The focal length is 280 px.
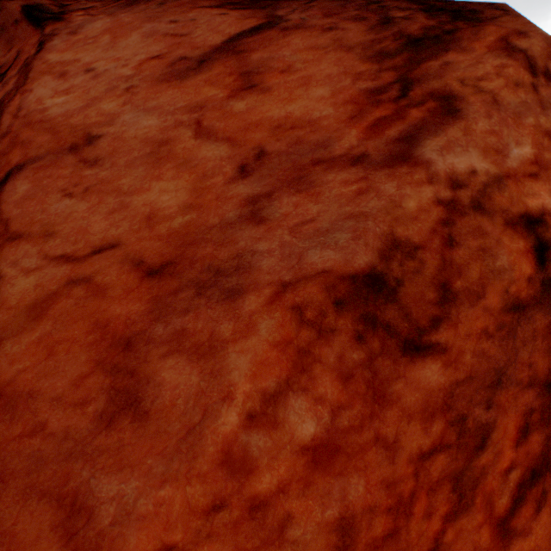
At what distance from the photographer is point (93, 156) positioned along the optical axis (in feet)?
8.25

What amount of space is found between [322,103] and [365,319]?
1806 millimetres

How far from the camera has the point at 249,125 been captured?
2307 millimetres

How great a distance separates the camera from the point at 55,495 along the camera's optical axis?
137 cm

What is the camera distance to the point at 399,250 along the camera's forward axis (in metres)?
1.66

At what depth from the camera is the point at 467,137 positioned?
1.88 meters

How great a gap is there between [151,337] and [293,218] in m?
1.15

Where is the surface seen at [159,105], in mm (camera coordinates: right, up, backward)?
(-1123, 1649, -2672)

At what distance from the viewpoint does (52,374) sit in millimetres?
1656

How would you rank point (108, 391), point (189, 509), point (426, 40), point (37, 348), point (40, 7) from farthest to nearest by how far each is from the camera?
point (40, 7) → point (426, 40) → point (37, 348) → point (108, 391) → point (189, 509)

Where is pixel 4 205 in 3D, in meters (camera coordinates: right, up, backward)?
(-2.46, 0.64, -2.50)

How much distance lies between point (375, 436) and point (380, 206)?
1.32 metres

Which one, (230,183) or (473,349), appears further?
(230,183)

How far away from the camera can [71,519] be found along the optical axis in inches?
51.7

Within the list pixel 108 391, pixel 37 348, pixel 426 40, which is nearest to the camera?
pixel 108 391

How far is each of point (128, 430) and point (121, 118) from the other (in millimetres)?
2762

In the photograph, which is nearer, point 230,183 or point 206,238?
point 206,238

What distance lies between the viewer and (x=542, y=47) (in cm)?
212

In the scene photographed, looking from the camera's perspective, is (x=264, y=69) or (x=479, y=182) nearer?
(x=479, y=182)

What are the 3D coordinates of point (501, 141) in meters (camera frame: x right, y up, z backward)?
(1.55, 0.92, -1.88)

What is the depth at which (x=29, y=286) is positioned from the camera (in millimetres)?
1984

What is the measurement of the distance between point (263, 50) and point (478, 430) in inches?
143

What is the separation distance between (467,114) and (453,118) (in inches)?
4.0
